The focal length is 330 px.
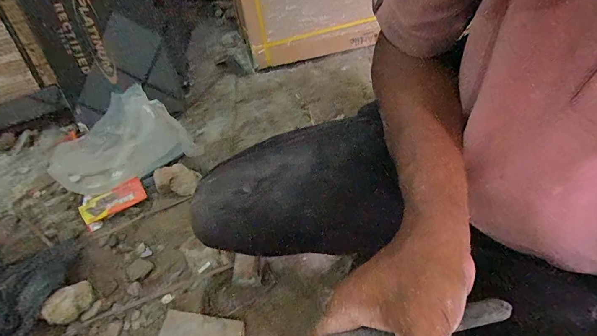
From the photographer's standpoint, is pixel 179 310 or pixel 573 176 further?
pixel 179 310

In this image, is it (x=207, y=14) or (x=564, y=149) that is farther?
(x=207, y=14)

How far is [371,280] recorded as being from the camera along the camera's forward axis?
20.8 centimetres

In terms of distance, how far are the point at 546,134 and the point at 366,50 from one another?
863 millimetres

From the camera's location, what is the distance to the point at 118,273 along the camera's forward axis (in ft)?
2.07

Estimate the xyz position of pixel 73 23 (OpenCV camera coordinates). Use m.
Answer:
(-0.513, -0.329, 0.760)

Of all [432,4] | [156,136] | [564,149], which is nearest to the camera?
[564,149]

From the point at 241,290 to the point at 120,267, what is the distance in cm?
24.2

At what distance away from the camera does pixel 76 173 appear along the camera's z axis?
757mm

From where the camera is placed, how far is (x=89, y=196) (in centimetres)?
72.1

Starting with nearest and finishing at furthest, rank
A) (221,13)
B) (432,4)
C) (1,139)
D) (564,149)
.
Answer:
(564,149) → (432,4) → (1,139) → (221,13)

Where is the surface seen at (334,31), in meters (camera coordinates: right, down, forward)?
(0.108, -0.411, 1.002)

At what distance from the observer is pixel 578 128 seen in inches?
7.97

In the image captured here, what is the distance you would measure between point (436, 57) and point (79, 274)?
2.302 feet

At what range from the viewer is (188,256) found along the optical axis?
652mm

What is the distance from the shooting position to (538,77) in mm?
213

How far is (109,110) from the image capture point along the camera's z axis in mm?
869

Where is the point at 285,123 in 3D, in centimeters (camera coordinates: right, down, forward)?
(-3.5, -12.3, 90.8)

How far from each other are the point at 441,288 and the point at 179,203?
25.33 inches

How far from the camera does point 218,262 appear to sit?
2.126ft

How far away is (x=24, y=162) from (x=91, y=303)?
1.522 feet

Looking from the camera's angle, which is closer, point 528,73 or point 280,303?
point 528,73

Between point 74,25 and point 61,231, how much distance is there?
0.46 m
